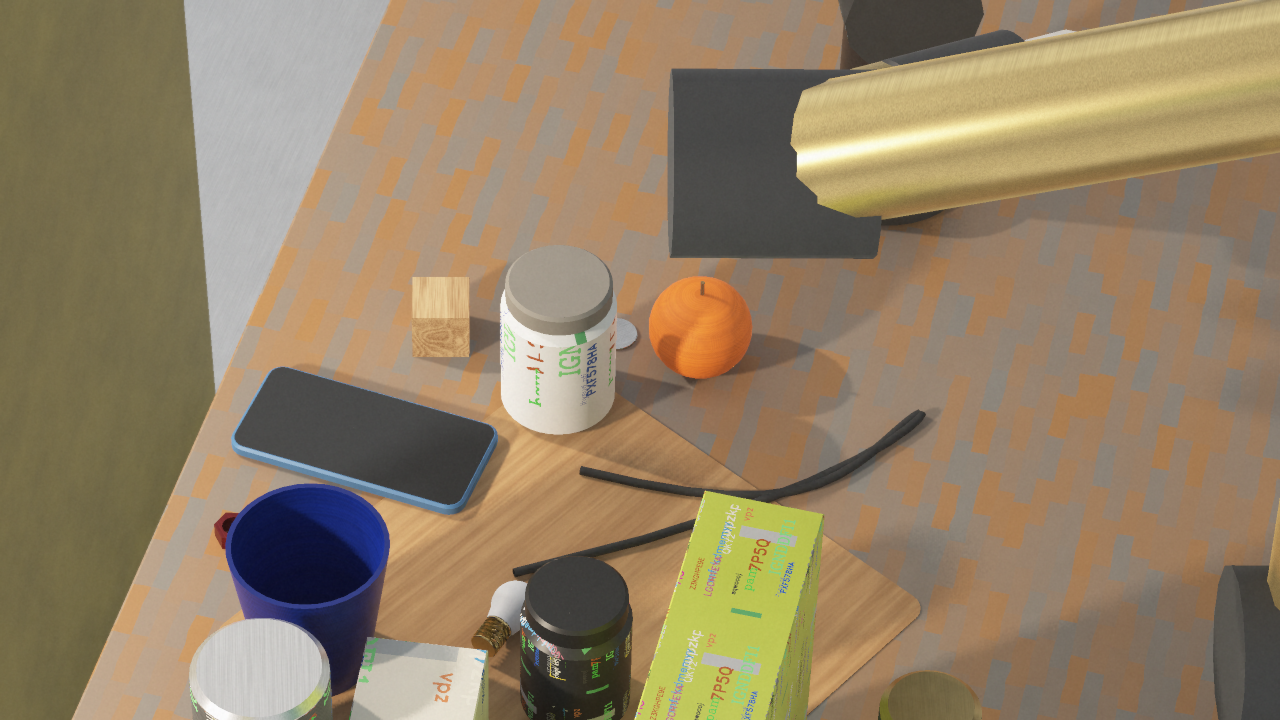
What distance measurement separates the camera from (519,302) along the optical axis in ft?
7.519

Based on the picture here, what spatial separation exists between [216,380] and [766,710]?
1.509 metres

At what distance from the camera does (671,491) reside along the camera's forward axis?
7.632 feet

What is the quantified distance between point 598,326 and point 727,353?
3.81 inches

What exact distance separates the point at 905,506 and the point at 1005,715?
16.1 centimetres

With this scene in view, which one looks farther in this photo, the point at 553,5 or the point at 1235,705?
the point at 553,5

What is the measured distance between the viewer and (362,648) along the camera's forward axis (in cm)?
220.3

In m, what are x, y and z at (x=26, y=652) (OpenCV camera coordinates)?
(-0.454, 0.216, 2.950)

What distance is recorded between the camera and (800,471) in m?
2.345

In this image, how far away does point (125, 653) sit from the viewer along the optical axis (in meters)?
2.240

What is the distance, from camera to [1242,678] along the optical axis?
200.5 centimetres

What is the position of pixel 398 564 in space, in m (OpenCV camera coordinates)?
(-0.139, 0.117, 2.288)

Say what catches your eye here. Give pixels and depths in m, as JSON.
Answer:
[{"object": "bulb", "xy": [501, 618], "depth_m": 2.234}]

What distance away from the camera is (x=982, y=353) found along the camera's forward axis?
94.99 inches

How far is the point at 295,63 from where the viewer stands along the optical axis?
3.658 m

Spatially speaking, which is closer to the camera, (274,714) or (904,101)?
(904,101)

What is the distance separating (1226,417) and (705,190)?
555 mm

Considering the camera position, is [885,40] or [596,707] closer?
[596,707]
